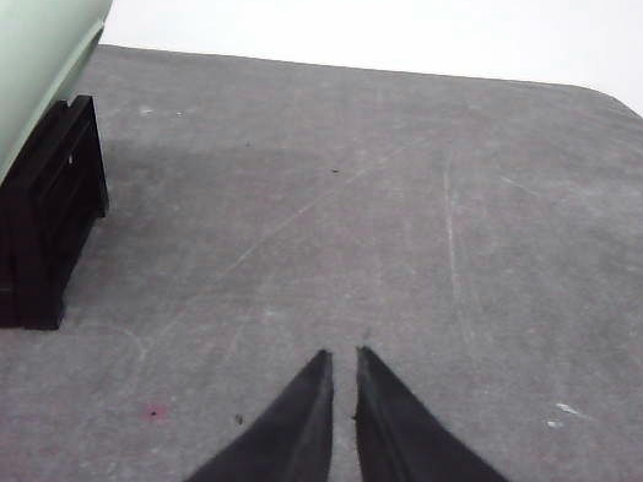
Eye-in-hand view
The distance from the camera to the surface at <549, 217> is 42.2 cm.
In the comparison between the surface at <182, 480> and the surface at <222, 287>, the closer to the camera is the surface at <182, 480>.
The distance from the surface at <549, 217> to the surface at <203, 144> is 28.8 cm.
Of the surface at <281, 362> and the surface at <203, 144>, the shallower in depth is the surface at <281, 362>.
